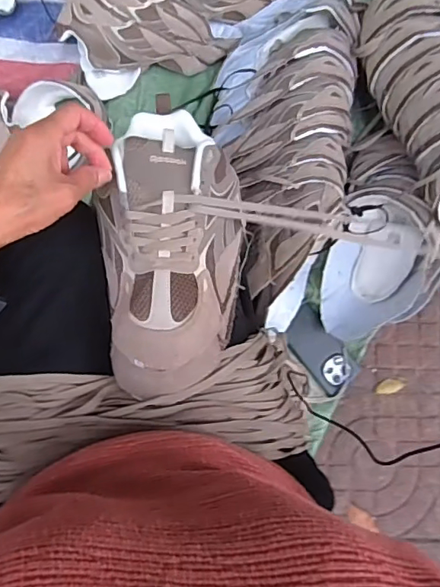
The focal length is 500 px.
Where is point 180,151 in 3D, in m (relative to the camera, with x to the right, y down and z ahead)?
(-0.037, -0.133, 0.454)

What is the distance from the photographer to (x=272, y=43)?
819 mm

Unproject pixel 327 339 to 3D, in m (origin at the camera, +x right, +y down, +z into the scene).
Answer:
(0.181, 0.077, 0.887)

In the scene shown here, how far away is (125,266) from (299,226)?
0.179m

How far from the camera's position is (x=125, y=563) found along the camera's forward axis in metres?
0.240

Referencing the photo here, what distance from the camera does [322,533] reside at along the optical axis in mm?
275

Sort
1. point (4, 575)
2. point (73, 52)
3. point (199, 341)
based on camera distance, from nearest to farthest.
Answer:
point (4, 575), point (199, 341), point (73, 52)

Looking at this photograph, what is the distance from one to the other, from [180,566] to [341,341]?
66.2 centimetres

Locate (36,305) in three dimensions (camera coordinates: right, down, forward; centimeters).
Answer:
(-17.4, 1.1, 45.6)

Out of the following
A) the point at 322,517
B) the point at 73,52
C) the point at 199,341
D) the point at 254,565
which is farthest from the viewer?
the point at 73,52

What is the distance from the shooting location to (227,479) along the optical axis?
33.1 centimetres

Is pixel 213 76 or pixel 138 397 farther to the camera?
pixel 213 76

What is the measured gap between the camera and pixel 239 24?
824 millimetres

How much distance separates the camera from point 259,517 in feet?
0.928

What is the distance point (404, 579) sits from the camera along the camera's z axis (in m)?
0.265

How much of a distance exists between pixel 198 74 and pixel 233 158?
17.9 centimetres

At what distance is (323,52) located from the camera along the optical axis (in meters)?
0.740

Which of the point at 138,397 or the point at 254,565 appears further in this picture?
the point at 138,397

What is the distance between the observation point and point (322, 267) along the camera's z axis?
34.66 inches

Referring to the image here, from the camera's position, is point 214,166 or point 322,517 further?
point 214,166

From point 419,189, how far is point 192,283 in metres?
0.463

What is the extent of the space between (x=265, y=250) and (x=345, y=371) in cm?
29.2

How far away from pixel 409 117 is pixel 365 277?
0.850ft
